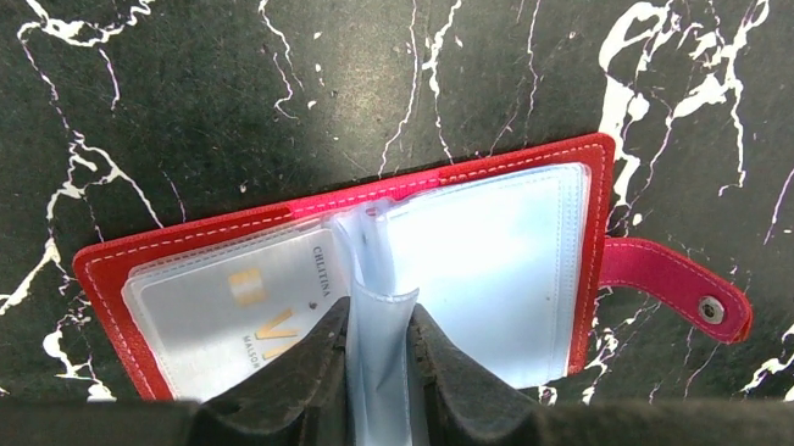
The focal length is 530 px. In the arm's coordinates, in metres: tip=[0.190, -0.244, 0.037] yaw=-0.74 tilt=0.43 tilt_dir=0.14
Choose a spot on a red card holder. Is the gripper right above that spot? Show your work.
Red card holder: at (643, 267)
Going straight down, the gripper lands at: (379, 310)
Error right in the image ≈ 0.101 m
Error up in the image ≈ -0.010 m, ignoring height (the point only appears above the landing spot because of the viewpoint)
Image right, in the arm's axes = (cos(yaw), sin(yaw)) = (cos(-0.74), sin(-0.74)) = (0.738, -0.674)
Image up, in the arm's axes = (-sin(yaw), cos(yaw)) = (0.674, 0.738)
Move = error right × image right + error up × image up = 0.101 × (0.738, -0.674) + (-0.010) × (0.674, 0.738) = (0.068, -0.075) m
New position = tip + move = (0.190, -0.244) + (0.068, -0.075) = (0.258, -0.319) m
Distance to move = √(0.068² + (-0.075)²) = 0.101 m
Lined up (within 0.02 m)? 0.101 ≥ 0.02, so no
